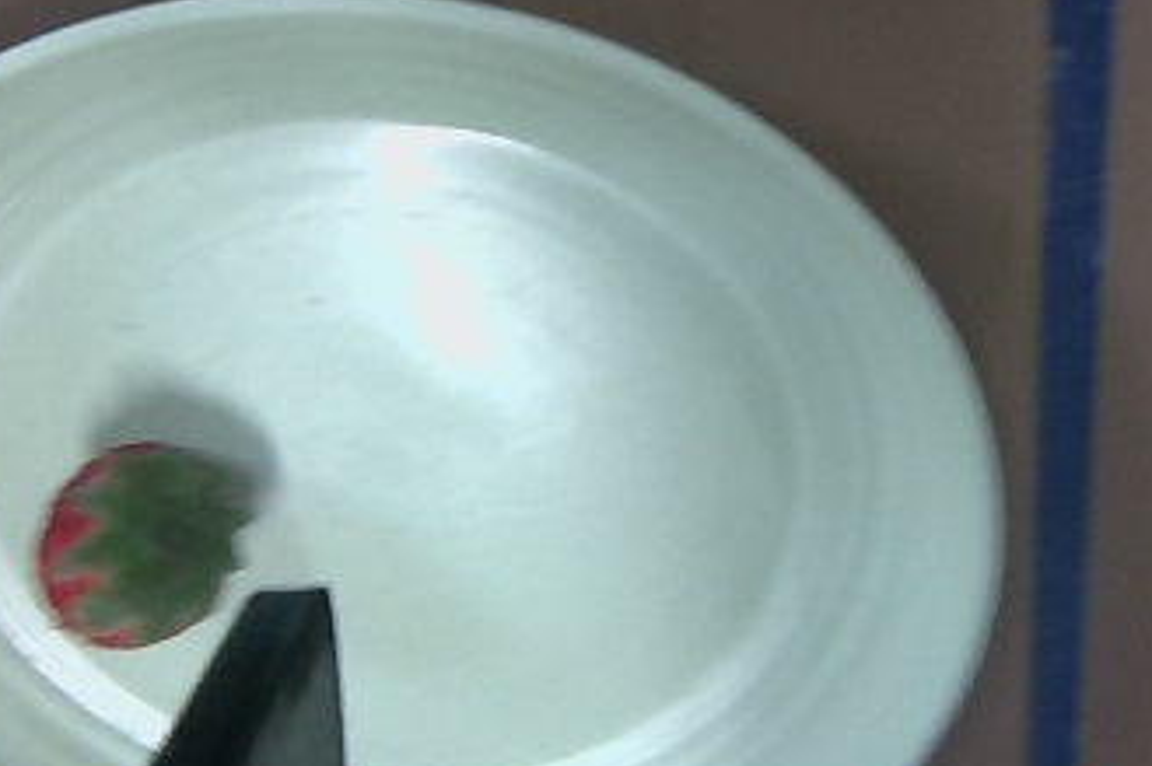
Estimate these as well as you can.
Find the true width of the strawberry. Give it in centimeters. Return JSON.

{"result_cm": 2.9}

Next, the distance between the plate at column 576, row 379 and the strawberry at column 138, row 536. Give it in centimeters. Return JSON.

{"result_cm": 7.0}

